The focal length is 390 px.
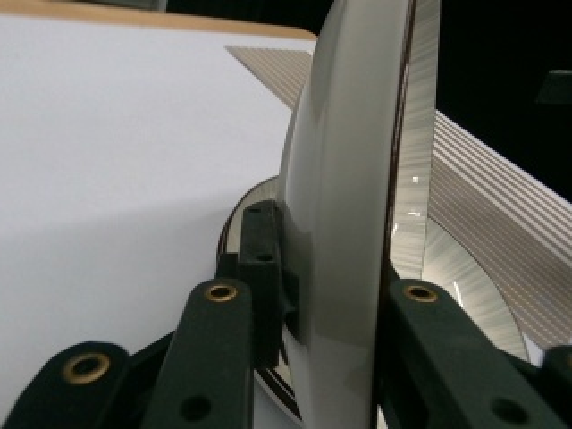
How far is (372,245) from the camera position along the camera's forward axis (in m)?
0.067

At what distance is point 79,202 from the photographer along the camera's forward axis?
0.728 ft

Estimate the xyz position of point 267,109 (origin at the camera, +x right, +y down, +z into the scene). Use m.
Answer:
(-0.020, -0.107, 0.398)

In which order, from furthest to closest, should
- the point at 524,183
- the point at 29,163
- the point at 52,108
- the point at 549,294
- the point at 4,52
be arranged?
1. the point at 524,183
2. the point at 549,294
3. the point at 4,52
4. the point at 52,108
5. the point at 29,163

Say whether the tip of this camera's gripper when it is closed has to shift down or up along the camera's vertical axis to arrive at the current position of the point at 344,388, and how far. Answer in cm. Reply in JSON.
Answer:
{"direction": "down", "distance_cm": 2.5}

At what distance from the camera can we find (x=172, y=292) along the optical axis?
0.673ft

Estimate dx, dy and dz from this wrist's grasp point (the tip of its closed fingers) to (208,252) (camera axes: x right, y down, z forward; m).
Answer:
(-0.049, 0.016, 0.121)

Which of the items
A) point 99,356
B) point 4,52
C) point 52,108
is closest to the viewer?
point 99,356

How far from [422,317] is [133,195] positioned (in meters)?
0.215

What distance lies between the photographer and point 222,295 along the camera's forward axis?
0.074m

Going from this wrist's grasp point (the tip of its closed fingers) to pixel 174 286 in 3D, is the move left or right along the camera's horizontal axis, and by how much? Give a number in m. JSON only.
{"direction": "left", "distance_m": 0.063}

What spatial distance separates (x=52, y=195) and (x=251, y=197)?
0.382 feet

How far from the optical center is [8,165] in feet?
0.719

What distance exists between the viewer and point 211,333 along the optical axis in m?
0.062

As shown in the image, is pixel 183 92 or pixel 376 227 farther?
pixel 183 92

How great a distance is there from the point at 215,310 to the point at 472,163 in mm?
507

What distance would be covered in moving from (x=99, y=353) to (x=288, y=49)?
55.8 cm

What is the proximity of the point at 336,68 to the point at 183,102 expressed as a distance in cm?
30.5

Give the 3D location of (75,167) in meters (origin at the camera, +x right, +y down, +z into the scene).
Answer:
(-0.135, -0.030, 0.240)

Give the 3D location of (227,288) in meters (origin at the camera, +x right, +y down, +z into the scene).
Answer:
(-0.011, 0.014, 0.075)

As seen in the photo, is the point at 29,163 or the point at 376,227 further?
the point at 29,163

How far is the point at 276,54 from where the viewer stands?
1.706ft

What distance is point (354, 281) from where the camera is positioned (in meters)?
0.068

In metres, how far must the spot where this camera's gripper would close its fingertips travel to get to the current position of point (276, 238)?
0.022

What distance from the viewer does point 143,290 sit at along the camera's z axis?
199 millimetres
